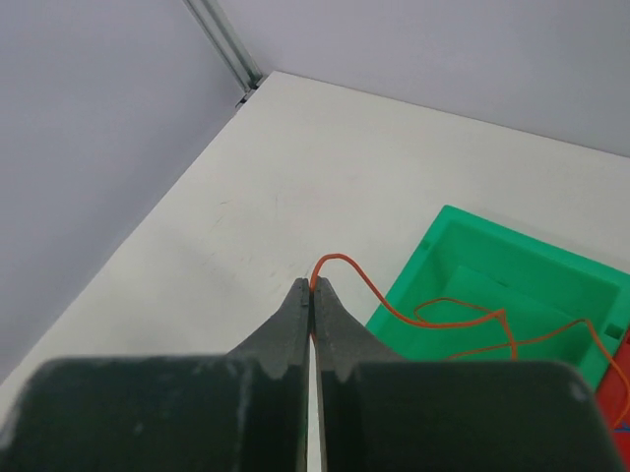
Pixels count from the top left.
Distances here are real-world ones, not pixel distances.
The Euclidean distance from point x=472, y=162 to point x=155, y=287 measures 374mm.
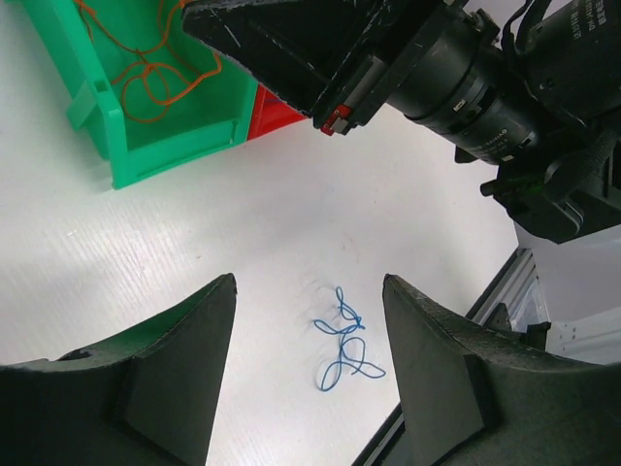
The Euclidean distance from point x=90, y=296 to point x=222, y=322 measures 199mm.
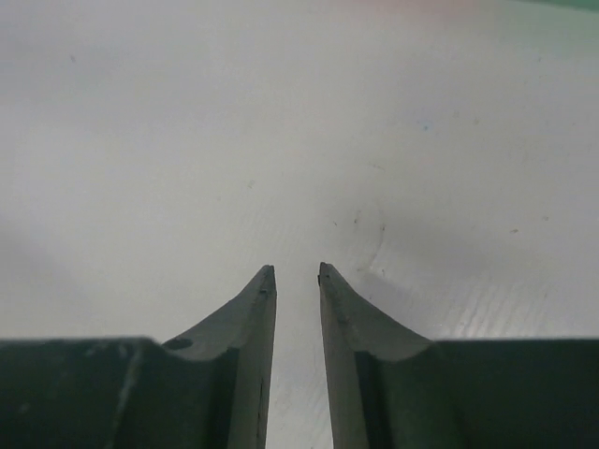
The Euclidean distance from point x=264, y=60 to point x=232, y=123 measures 53mm.
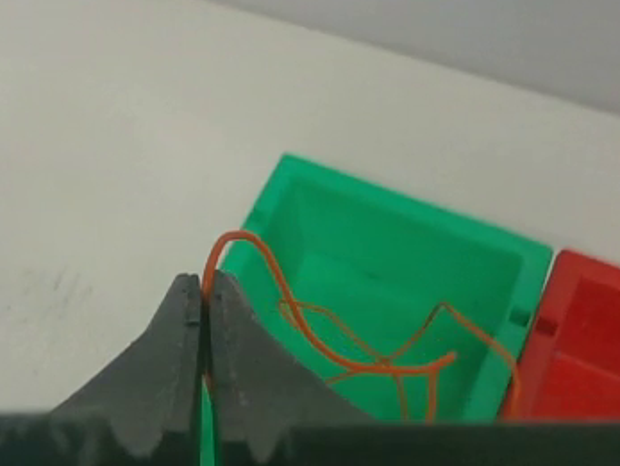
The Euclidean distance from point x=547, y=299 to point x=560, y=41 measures 175mm.
